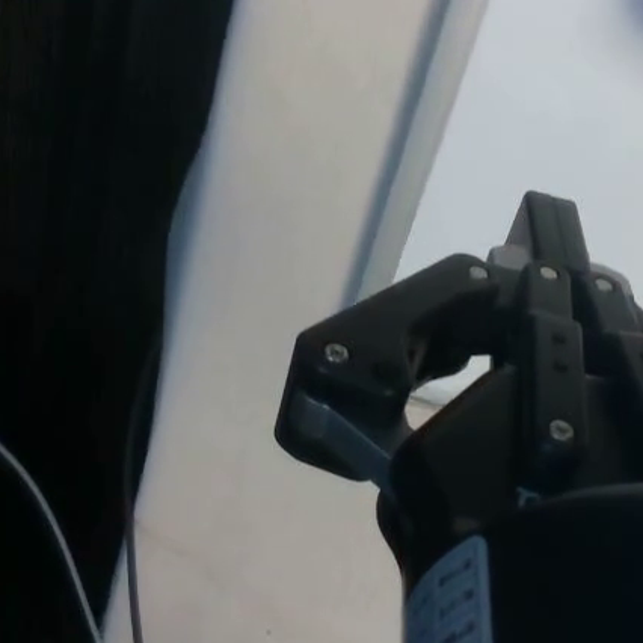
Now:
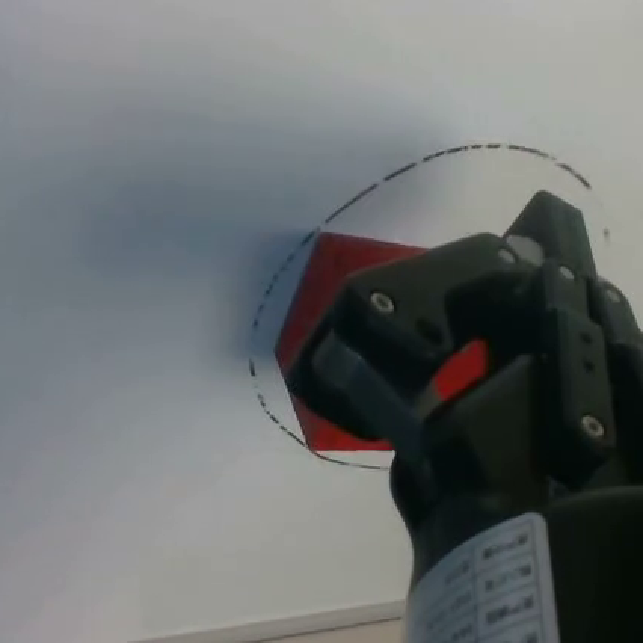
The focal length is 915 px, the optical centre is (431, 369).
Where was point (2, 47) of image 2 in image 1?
out of view
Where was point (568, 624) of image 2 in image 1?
on the gripper
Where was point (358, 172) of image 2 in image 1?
out of view
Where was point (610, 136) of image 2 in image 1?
out of view
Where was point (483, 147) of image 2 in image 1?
out of view
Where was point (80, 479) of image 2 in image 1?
out of view
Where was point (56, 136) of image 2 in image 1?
out of view
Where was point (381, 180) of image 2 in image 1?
out of view
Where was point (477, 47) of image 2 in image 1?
out of view
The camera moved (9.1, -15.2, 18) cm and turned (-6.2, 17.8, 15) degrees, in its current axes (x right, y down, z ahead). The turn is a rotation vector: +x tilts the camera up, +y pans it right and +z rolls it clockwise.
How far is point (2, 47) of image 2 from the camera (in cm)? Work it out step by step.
Match in image 1: out of view, so can't triangulate
Estimated depth: about 22.5 cm
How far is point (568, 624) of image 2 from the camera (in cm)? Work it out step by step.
Match in image 1: it moves with the camera, so can't triangulate
Estimated depth: about 10.2 cm
